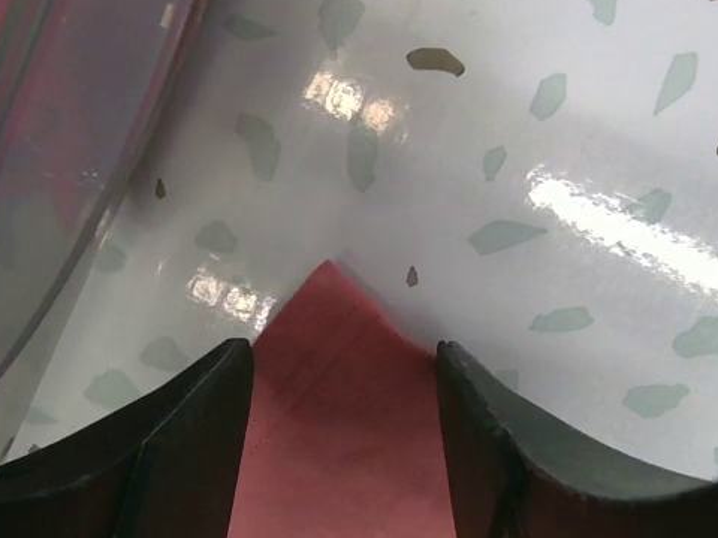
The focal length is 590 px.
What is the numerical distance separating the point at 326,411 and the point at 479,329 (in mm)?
48

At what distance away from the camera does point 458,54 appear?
0.457 ft

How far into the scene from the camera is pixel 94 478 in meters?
0.07

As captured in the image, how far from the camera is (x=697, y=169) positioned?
0.13m

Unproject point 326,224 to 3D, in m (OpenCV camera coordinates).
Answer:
(-0.008, -0.012, 0.153)

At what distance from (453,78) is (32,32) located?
9.9 cm

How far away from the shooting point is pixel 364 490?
0.16 meters

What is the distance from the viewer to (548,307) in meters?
0.15

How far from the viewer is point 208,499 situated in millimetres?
106

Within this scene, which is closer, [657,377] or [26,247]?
[26,247]

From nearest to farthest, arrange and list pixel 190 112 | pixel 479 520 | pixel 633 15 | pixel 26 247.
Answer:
pixel 26 247
pixel 479 520
pixel 633 15
pixel 190 112

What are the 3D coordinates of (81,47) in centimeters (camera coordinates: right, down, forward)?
(-3.0, -2.4, 6.3)

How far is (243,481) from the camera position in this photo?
0.17m

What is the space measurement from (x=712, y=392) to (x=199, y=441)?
0.12 meters

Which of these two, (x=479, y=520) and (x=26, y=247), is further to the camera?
(x=479, y=520)

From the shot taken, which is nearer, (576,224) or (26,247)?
(26,247)

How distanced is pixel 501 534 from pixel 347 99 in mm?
107

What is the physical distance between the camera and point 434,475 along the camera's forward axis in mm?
159

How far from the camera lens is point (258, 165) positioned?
0.15 metres

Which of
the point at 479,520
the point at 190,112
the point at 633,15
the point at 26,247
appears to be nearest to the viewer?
the point at 26,247

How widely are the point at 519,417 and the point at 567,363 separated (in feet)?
0.20

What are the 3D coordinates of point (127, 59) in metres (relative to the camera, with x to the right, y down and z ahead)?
(-0.025, -0.023, 0.064)

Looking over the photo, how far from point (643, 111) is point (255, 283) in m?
0.11
